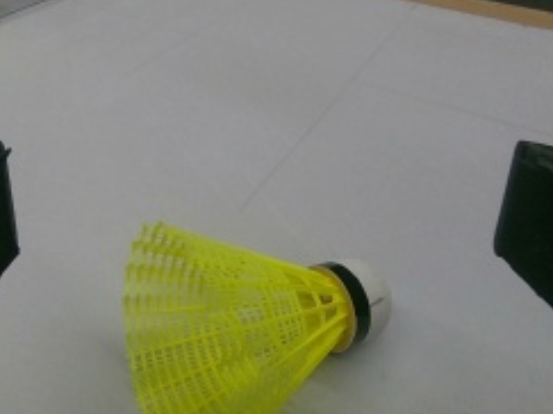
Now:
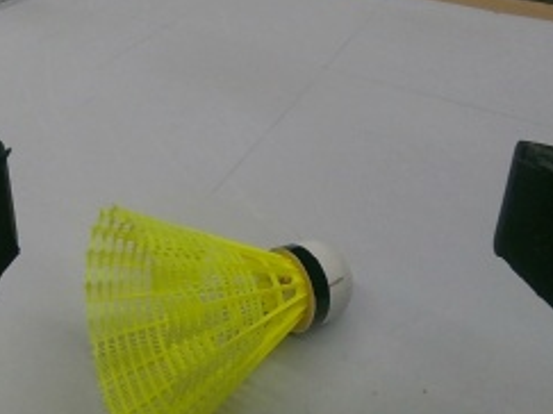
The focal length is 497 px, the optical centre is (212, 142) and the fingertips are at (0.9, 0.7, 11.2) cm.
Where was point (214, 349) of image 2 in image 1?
[251, 366]
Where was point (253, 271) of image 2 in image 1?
[296, 290]
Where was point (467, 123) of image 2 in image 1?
[497, 139]
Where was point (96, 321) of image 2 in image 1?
[134, 335]
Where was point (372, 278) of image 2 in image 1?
[408, 298]
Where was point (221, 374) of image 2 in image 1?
[259, 392]
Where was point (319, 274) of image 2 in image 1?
[360, 293]
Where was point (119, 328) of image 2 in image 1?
[156, 342]
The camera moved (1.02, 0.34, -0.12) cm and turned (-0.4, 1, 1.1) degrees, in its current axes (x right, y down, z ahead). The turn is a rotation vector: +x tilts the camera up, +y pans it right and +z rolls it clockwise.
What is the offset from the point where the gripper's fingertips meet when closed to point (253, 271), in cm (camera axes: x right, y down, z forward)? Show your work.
Match in image 1: (296, 290)
Lens distortion: small
Corrected for the turn = (296, 290) rotated by (0.4, -1, -1.1) degrees = (290, 284)
Shift in x = 290 − 253 = 37 px
Pixels from centre = 290 − 212 = 78 px
Depth = (focal length × move right − pixels from centre × move ahead) / shift = (497 × 1.02 − 78 × (-0.12)) / 37 = (506.94 − (-9.36)) / 37 = 516.3 / 37 = 14.0 cm
Right of the camera = (x − centre x) × depth / focal length = (253 − 212) × 14.0 / 497 = 1.2 cm
Down from the camera = (y − centre y) × depth / focal length = (271 − 142) × 14.0 / 497 = 3.6 cm
From the fingertips = (right, down, depth) − fingertips = (1.2, 3.6, 14.0) − (0.9, 0.7, 11.2) = (0.3, 2.9, 2.8) cm
Between the fingers? no
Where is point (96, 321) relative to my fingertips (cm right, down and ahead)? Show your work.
Match in image 1: (134, 335)
Lens distortion: small
Corrected for the turn = (134, 335) rotated by (0.4, -1, -1.1) degrees = (129, 333)
Shift in x = 129 − 96 = 33 px
Pixels from centre = 129 − 212 = -83 px
Depth = (focal length × move right − pixels from centre × move ahead) / shift = (497 × 1.02 − (-83) × (-0.12)) / 33 = (506.94 − 9.96) / 33 = 496.98 / 33 = 15.1 cm
Right of the camera = (x − centre x) × depth / focal length = (96 − 212) × 15.1 / 497 = -3.5 cm
Down from the camera = (y − centre y) × depth / focal length = (321 − 142) × 15.1 / 497 = 5.4 cm
From the fingertips = (right, down, depth) − fingertips = (-3.5, 5.4, 15.1) − (0.9, 0.7, 11.2) = (-4.4, 4.7, 3.9) cm
Between the fingers? no
